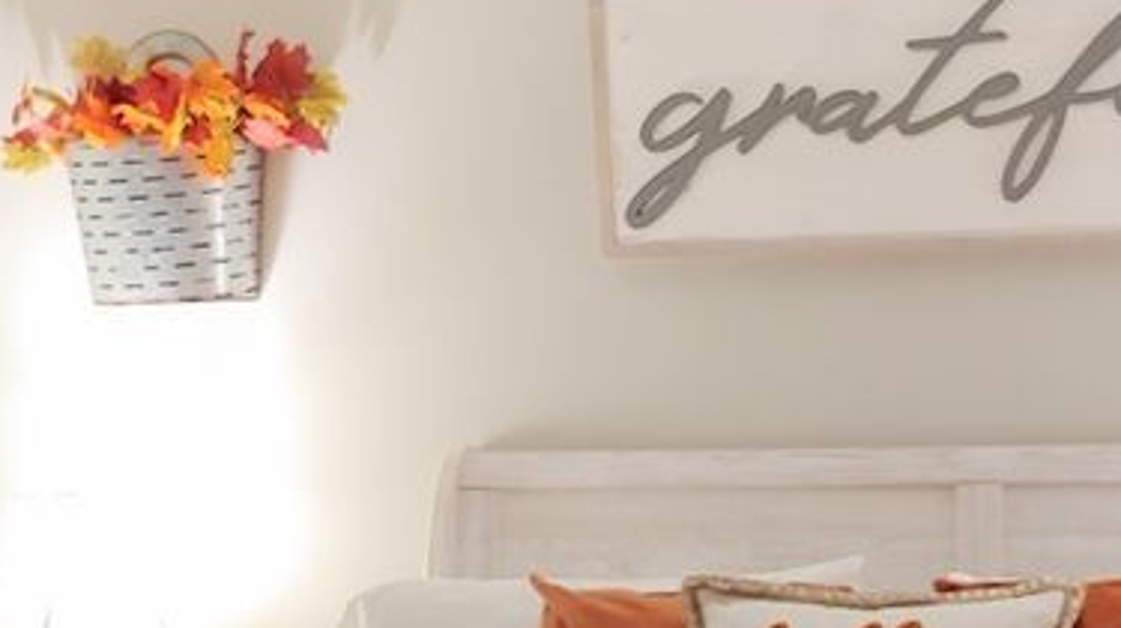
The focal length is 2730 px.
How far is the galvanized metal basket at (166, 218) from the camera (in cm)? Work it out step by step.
Opposite edges: (74, 224), (265, 224)
Actual size ≈ 26.9 cm
Size in pixels = 265 - 74 = 191 px
Distance from the camera = focal length * actual size / size in pixels = 2730 * 26.9 / 191 = 384.5 cm
